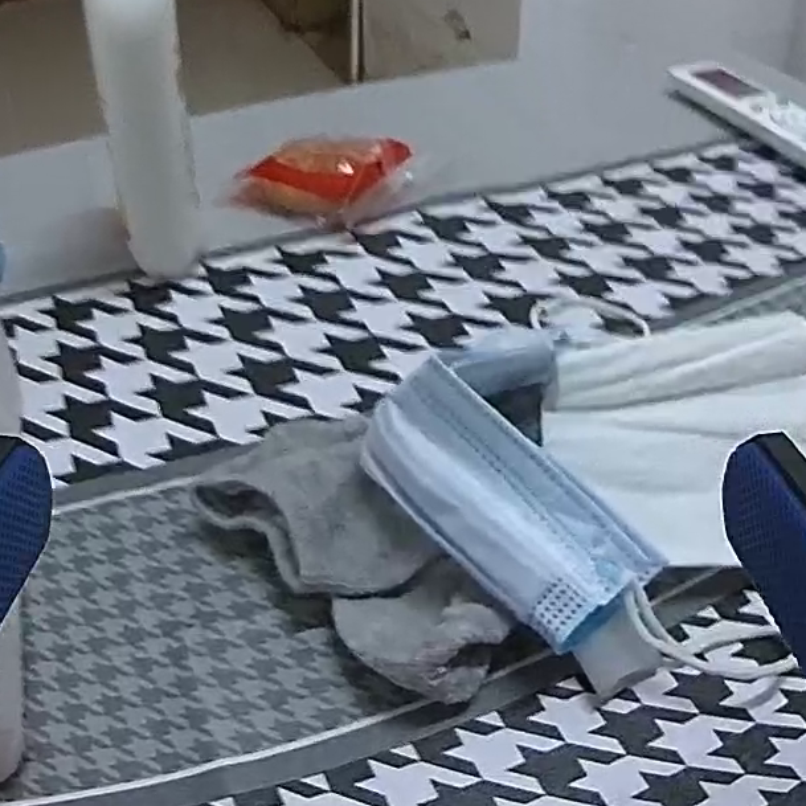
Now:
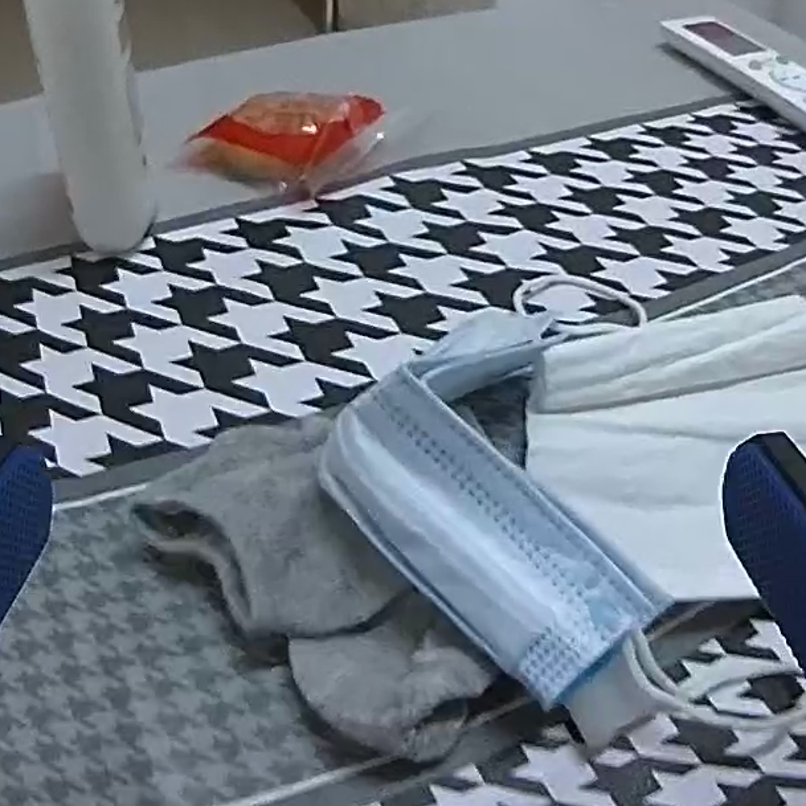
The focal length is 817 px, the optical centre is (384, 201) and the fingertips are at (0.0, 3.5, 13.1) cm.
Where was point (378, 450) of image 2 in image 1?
[412, 431]
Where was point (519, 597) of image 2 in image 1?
[536, 553]
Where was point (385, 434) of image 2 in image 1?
[419, 417]
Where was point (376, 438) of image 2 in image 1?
[411, 421]
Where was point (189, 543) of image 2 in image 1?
[244, 518]
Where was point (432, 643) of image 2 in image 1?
[459, 601]
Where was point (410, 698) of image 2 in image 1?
[440, 640]
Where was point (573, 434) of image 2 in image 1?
[585, 429]
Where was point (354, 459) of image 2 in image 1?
[392, 439]
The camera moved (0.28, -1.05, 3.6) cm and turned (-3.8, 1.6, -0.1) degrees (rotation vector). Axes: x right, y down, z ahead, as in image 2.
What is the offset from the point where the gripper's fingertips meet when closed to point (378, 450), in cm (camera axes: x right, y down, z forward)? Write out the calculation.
Same point in image 1: (412, 431)
Lens distortion: small
Corrected for the turn = (412, 431) rotated by (3.8, -1.6, 0.1) degrees = (389, 373)
Shift in y = 373 - 450 = -77 px
Pixels from centre = 373 - 201 = 172 px
Depth = (focal length * move down - pixels from centre * move ahead) / shift = (817 * (-1.05) - 172 * 3.6) / (-77) = (-857.85 - 619.2) / (-77) = -1477.05 / (-77) = 19.2 cm
Right of the camera: about -0.2 cm
Down from the camera: about 6.0 cm
Offset = (right, down, depth) - fingertips = (-0.2, 6.0, 19.2) - (0.0, 3.5, 13.1) = (-0.2, 2.5, 6.1) cm
If I closed now, would that point be between the fingertips? no
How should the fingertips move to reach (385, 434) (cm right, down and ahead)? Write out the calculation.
Same point in image 1: (419, 417)
Lens distortion: small
Corrected for the turn = (419, 417) rotated by (3.8, -1.6, 0.1) degrees = (395, 360)
Shift in y = 360 - 434 = -74 px
Pixels from centre = 360 - 201 = 159 px
Depth = (focal length * move down - pixels from centre * move ahead) / shift = (817 * (-1.05) - 159 * 3.6) / (-74) = (-857.85 - 572.4) / (-74) = -1430.25 / (-74) = 19.3 cm
Right of the camera: about 0.0 cm
Down from the camera: about 5.7 cm
Offset = (right, down, depth) - fingertips = (0.0, 5.7, 19.3) - (0.0, 3.5, 13.1) = (0.0, 2.2, 6.2) cm
If I closed now, would that point be between the fingertips? no
